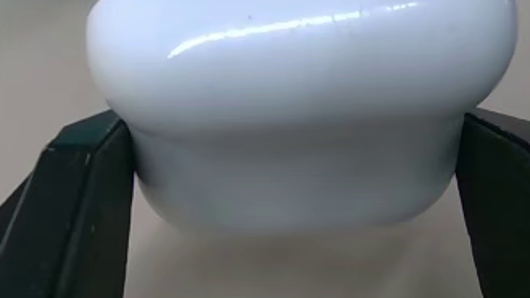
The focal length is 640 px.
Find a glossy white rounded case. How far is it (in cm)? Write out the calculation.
Location: (290, 100)
Endpoints: (118, 112), (495, 84)
Apparent size = √((495 − 118)² + (112 − 84)²) = 378 px
Physical size ≈ 4.8 cm
Distance from the camera = focal length × physical size ÷ apparent size = 640 × 4.8 ÷ 378 = 8.1 cm
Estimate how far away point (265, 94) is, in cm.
7.7
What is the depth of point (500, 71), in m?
0.079
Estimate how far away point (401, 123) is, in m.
0.083
